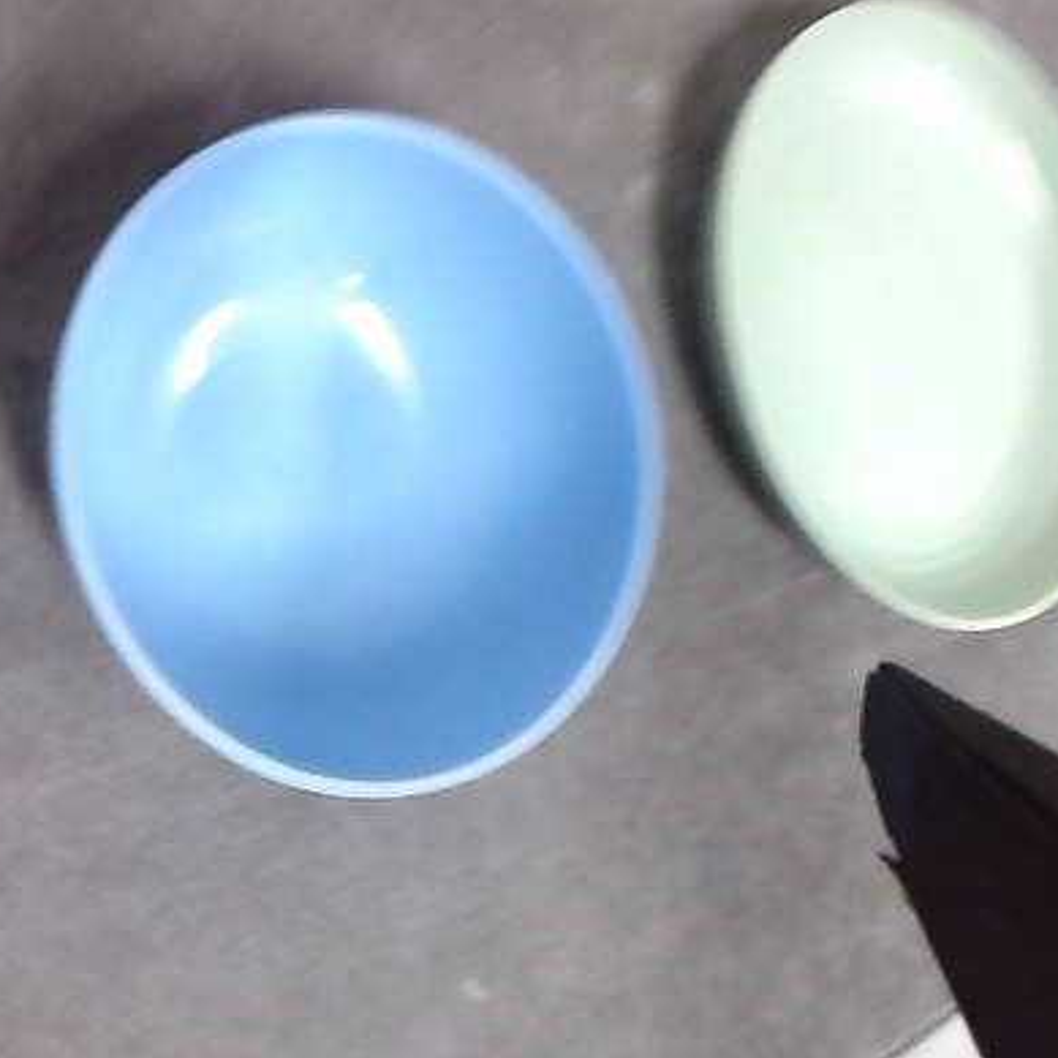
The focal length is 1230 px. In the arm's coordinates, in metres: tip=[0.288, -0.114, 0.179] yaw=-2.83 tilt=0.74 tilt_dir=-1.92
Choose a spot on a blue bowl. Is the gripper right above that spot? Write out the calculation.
Blue bowl: pixel (357, 450)
Going straight down, the gripper lands at: (46, 688)
Gap right in the picture: about 0.070 m
Gap up in the picture: about 0.055 m
Picture right, in the arm's axes = (cos(yaw), sin(yaw)) = (cos(-2.83), sin(-2.83)) = (-0.952, -0.307)
Picture up, in the arm's axes = (-sin(yaw), cos(yaw)) = (0.307, -0.952)
Move = gap right * picture right + gap up * picture up = 0.070 * (-0.952, -0.307) + 0.055 * (0.307, -0.952) = (-0.050, -0.074) m
New position = tip + move = (0.288, -0.114) + (-0.050, -0.074) = (0.238, -0.188) m
Distance to move = sqrt((-0.050)^2 + (-0.074)^2) = 0.089 m
Lined up (within 0.02 m)? 0.089 >= 0.02, so no
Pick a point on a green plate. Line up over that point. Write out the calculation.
Green plate: pixel (926, 297)
Going straight down, the gripper lands at: (46, 688)
Gap right in the picture: about 0.280 m
Gap up in the picture: about 0.122 m
Picture right, in the arm's axes = (cos(yaw), sin(yaw)) = (cos(-2.83), sin(-2.83)) = (-0.952, -0.307)
Picture up, in the arm's axes = (-sin(yaw), cos(yaw)) = (0.307, -0.952)
Move = gap right * picture right + gap up * picture up = 0.280 * (-0.952, -0.307) + 0.122 * (0.307, -0.952) = (-0.229, -0.202) m
New position = tip + move = (0.288, -0.114) + (-0.229, -0.202) = (0.059, -0.316) m
Distance to move = sqrt((-0.229)^2 + (-0.202)^2) = 0.305 m
Lined up to begin with (within 0.02 m)? 0.305 >= 0.02, so no
